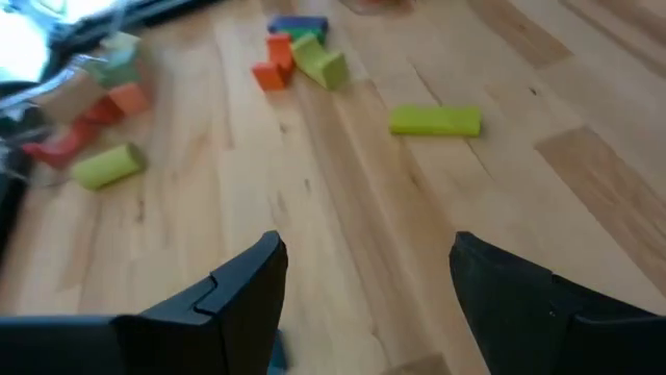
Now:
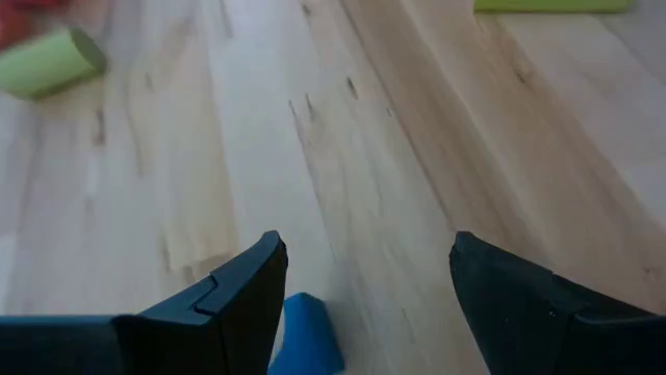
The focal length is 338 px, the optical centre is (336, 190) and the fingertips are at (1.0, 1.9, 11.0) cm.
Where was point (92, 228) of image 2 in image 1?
[133, 281]
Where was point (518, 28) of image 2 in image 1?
[416, 146]
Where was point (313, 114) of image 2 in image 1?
[282, 205]
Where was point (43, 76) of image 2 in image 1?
[106, 176]
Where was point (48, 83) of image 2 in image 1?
[108, 180]
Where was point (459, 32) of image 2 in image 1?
[379, 148]
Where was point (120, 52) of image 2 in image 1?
[156, 156]
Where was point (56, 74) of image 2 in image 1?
[114, 174]
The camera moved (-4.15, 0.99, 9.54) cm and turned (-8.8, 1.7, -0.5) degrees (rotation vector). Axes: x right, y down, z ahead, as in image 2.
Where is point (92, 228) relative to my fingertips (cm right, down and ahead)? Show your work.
In image 1: (133, 281)
Lens distortion: small
Without the rotation = (133, 281) rotated by (8.8, -1.7, 0.5) degrees = (125, 226)
Parallax in x = 125 − 92 = 33 px
Pixels from centre = 125 − 336 = -211 px
Depth = (focal length × move right − pixels from centre × move ahead) ÷ parallax = (338 × (-4.15) − (-211) × 9.54) ÷ 33 = (-1402.7 − (-2012.94)) ÷ 33 = 610.24 ÷ 33 = 18.5 cm
Right of the camera = (x − centre x) × depth ÷ focal length = (92 − 336) × 18.5 ÷ 338 = -13.4 cm
Down from the camera = (y − centre y) × depth ÷ focal length = (228 − 190) × 18.5 ÷ 338 = 2.1 cm
Offset = (right, down, depth) − fingertips = (-13.4, 2.1, 18.5) − (1.0, 1.9, 11.0) = (-14.4, 0.2, 7.5) cm
Would closing now pinch that exact spot? no
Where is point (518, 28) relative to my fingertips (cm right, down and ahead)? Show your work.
In image 1: (416, 146)
Lens distortion: small
Without the rotation = (416, 146) rotated by (8.8, -1.7, 0.5) degrees = (408, 93)
Parallax in x = 408 − 518 = -110 px
Pixels from centre = 408 − 336 = 72 px
Depth = (focal length × move right − pixels from centre × move ahead) ÷ parallax = (338 × (-4.15) − 72 × 9.54) ÷ (-110) = (-1402.7 − 686.88) ÷ (-110) = -2089.58 ÷ (-110) = 19.0 cm
Right of the camera ≈ 10.4 cm
Down from the camera ≈ -9.2 cm
Offset = (right, down, depth) − fingertips = (10.4, -9.2, 19.0) − (1.0, 1.9, 11.0) = (9.4, -11.1, 8.0) cm
Would closing now pinch that exact spot? no
